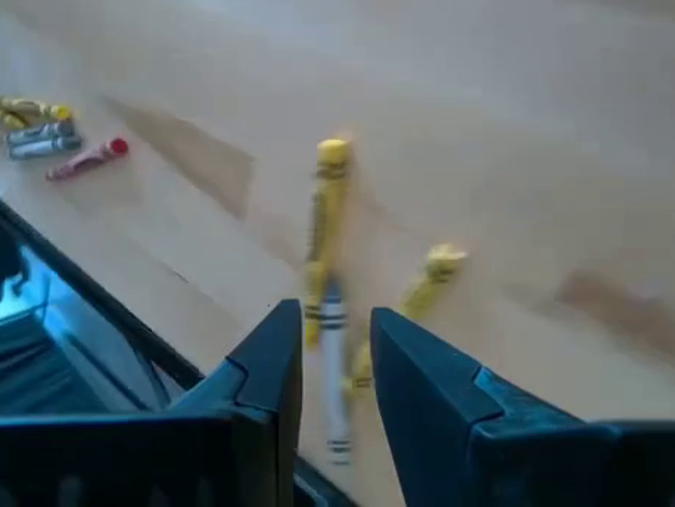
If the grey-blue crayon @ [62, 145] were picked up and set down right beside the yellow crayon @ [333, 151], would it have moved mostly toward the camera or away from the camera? toward the camera
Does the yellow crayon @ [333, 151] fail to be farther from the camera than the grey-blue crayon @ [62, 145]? yes
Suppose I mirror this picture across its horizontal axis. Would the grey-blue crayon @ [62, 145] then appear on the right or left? left
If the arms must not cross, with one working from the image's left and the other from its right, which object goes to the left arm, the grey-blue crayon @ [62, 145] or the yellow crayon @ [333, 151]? the grey-blue crayon
